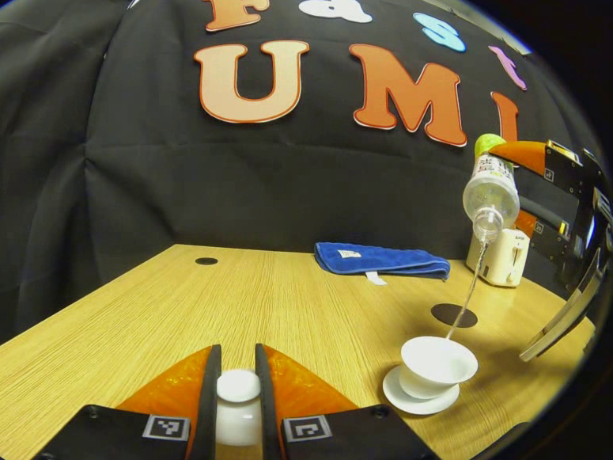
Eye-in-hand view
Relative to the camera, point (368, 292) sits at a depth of 51.0 cm.
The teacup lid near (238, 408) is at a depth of 7.8 cm.
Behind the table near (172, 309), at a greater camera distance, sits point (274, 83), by 26.0 cm.
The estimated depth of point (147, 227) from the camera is 62.2 cm.
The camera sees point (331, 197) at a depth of 69.4 cm.
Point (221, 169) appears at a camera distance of 63.2 cm.
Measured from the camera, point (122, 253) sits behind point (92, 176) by 9.3 cm.
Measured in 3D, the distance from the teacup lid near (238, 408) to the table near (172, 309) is 31.0 cm.
